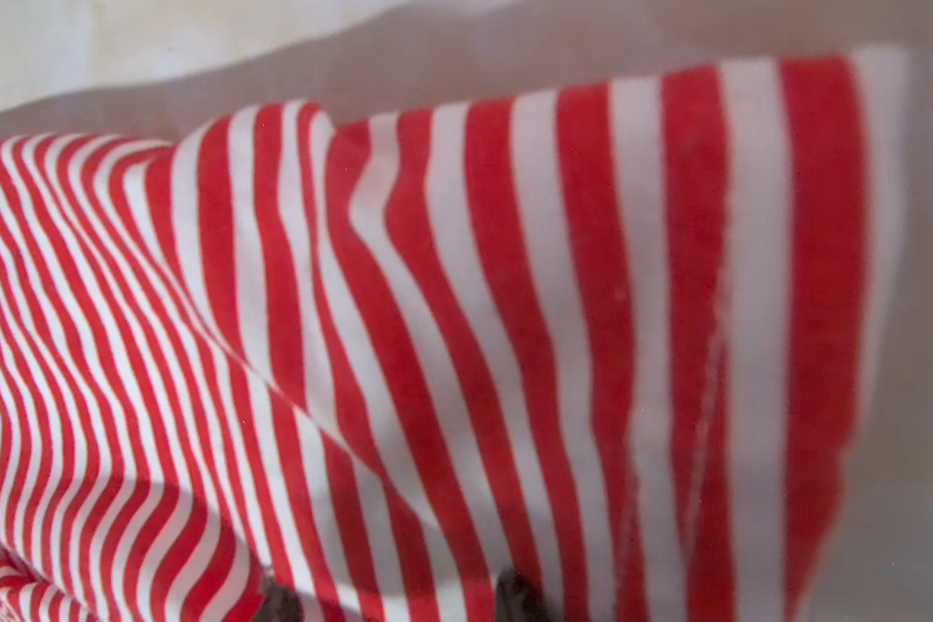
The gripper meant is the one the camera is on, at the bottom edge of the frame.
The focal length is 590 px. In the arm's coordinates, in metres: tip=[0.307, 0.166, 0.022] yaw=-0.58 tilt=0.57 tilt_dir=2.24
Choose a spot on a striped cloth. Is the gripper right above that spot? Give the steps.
Striped cloth: at (386, 358)
Spot straight below the gripper: (409, 589)
Gap right in the picture ≈ -0.002 m
Gap up in the picture ≈ 0.040 m
Picture right, in the arm's axes = (cos(yaw), sin(yaw)) = (cos(-0.58), sin(-0.58)) = (0.836, -0.548)
Picture up, in the arm's axes = (-sin(yaw), cos(yaw)) = (0.548, 0.836)
Move = gap right × picture right + gap up × picture up = -0.002 × (0.836, -0.548) + 0.040 × (0.548, 0.836) = (0.020, 0.035) m
New position = tip + move = (0.307, 0.166) + (0.020, 0.035) = (0.327, 0.201) m
Distance to move = √(0.020² + 0.035²) = 0.040 m
Lined up (within 0.02 m)? 0.040 ≥ 0.02, so no
